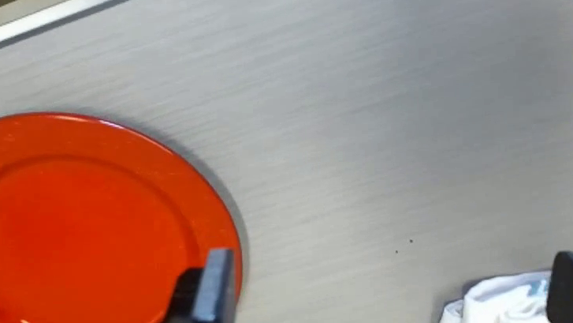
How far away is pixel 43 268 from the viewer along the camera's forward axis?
0.461m

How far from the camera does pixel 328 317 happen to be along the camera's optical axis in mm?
502

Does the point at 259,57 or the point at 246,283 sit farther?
the point at 246,283

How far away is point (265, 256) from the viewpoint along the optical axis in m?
0.470

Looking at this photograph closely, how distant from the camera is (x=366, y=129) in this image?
427 mm

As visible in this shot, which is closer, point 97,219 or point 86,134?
point 86,134

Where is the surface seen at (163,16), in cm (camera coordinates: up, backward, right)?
(9.4, -38.4, -8.0)

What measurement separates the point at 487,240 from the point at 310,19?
0.768 feet

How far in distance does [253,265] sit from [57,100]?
197 millimetres

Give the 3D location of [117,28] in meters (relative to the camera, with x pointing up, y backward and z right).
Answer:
(0.087, -0.386, -0.111)

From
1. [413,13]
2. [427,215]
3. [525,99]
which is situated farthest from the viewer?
[427,215]

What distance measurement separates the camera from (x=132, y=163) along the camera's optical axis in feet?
1.359

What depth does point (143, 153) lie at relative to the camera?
409 millimetres

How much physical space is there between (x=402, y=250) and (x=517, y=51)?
0.575 ft

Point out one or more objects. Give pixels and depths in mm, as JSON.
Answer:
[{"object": "red plate", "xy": [75, 238], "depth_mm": 450}]

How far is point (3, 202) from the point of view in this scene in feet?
1.418

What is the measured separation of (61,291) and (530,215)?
1.275 ft

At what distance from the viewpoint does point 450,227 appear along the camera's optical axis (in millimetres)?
468
